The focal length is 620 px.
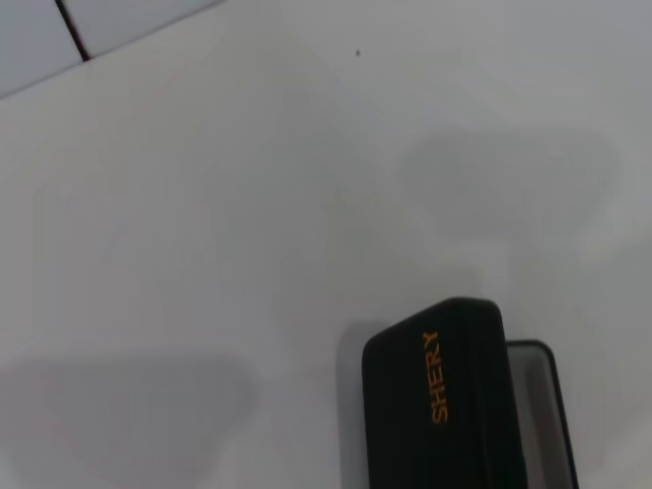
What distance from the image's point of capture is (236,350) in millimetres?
327

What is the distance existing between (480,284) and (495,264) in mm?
14

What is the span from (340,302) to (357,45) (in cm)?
16.3

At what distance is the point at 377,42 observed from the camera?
0.385 metres

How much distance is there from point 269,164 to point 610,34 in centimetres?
22.4

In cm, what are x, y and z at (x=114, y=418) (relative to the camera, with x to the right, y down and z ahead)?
(-10.3, 8.7, 31.6)

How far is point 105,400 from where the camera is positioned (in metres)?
0.319

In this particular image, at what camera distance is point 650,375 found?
32.7 cm

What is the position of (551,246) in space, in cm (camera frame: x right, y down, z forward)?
(12.6, -0.1, 34.0)

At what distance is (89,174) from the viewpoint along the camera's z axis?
35.7 cm

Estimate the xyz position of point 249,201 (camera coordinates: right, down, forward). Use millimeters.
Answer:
(-40, -26, 351)

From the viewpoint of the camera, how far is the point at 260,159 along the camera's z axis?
360 millimetres

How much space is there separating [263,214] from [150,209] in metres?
0.064

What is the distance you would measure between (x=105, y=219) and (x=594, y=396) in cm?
28.0

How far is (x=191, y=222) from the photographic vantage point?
347mm

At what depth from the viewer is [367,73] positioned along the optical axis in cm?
37.7

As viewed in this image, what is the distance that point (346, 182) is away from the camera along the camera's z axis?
35.4 centimetres
